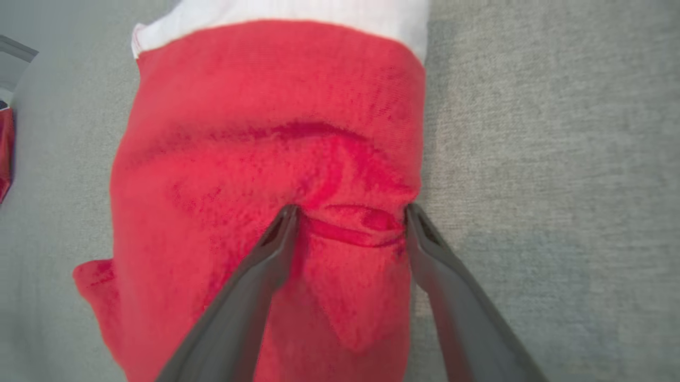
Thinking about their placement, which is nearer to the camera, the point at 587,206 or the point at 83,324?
the point at 587,206

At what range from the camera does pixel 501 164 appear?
0.309ft

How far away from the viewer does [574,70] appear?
89mm

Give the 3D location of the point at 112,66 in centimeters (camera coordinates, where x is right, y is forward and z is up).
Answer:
(-20.6, 22.6, 11.5)

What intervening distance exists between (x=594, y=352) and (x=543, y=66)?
0.099 metres

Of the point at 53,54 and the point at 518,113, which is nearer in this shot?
the point at 518,113

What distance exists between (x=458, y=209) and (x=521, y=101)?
4.6 centimetres

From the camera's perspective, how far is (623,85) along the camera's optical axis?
84 millimetres

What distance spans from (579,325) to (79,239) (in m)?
0.317

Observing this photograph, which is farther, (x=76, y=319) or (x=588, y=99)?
(x=76, y=319)

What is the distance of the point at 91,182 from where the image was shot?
209mm

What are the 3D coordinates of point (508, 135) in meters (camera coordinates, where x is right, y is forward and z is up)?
(0.062, 0.094, 0.021)

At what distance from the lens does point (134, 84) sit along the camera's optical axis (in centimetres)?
20.1

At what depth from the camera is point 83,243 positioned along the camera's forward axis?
203mm

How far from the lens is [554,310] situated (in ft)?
0.277

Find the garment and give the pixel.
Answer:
(255, 132)

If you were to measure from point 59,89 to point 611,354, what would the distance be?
0.476m

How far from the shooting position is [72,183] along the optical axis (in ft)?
0.733
